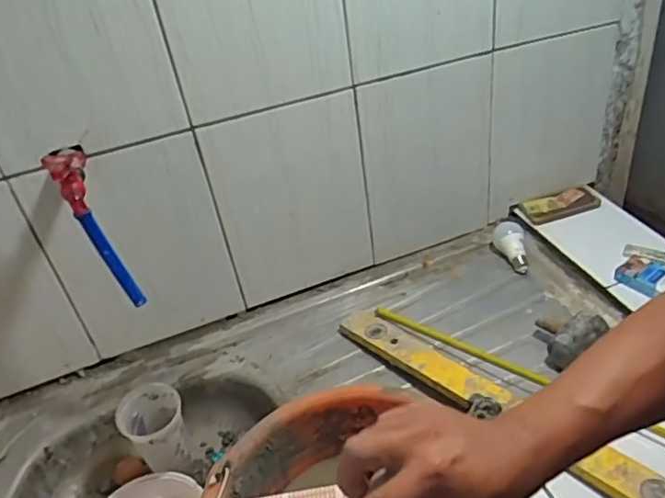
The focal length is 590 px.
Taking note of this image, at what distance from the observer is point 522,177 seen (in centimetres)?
123.9

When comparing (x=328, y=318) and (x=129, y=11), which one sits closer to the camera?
(x=129, y=11)

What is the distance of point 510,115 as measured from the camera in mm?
1129

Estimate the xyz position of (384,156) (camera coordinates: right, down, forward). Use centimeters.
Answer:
(9.6, -16.9, 107.9)

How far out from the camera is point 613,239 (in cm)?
106.6

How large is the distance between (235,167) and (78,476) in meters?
0.546

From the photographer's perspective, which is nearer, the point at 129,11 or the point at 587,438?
the point at 587,438

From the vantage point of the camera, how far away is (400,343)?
951mm

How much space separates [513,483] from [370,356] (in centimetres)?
61.0

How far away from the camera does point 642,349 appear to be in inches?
15.79

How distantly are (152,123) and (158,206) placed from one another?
135 millimetres

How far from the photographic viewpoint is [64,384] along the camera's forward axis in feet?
3.311

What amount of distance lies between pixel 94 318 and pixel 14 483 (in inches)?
10.26

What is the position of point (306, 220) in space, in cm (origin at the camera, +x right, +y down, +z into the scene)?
(-4.5, -5.2, 106.3)

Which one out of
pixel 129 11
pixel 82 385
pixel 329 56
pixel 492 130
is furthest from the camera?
pixel 492 130

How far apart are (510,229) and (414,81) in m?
0.348

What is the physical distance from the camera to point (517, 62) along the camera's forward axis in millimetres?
1035

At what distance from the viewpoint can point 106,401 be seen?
3.249 ft

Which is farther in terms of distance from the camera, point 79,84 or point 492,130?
point 492,130

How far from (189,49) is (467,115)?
52.0 centimetres

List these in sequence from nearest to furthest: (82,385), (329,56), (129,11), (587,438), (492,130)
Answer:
(587,438), (129,11), (329,56), (82,385), (492,130)

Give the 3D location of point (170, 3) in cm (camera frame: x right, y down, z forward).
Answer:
(-20.6, -31.4, 76.9)

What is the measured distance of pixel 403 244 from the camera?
3.917 feet
